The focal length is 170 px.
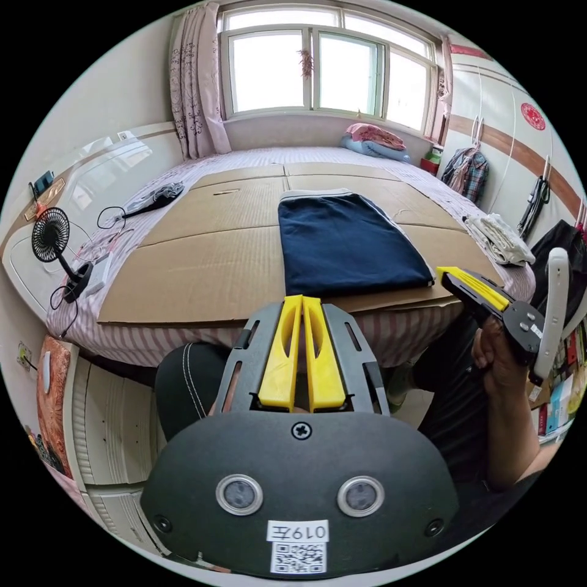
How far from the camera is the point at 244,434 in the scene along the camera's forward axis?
44mm

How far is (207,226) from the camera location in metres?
0.45

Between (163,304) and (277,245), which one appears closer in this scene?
(163,304)

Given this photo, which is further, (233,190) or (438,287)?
(233,190)

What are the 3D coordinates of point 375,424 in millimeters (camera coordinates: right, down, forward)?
(28, 44, 46)

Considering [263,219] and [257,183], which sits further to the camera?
[257,183]

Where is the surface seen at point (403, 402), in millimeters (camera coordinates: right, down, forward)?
(580, 562, 717)

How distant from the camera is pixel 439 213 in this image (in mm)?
541

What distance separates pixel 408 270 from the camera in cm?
30.7

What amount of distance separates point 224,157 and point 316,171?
4.149ft

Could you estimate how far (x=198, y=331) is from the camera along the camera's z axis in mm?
283

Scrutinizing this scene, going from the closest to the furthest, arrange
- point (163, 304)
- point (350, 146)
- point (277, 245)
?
1. point (163, 304)
2. point (277, 245)
3. point (350, 146)

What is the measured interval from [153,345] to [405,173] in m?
1.75

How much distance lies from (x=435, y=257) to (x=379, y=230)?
0.591 ft

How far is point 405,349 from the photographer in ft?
1.31

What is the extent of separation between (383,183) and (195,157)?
2.09 meters

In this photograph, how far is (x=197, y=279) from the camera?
1.064 ft

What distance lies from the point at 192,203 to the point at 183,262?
420mm

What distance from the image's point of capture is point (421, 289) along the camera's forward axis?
0.31m

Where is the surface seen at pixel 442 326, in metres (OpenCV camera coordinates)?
(0.380, 0.076, 0.348)

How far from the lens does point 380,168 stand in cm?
96.2

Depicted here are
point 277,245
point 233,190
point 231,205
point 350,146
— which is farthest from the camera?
point 350,146

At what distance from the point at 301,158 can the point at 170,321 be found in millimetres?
1409
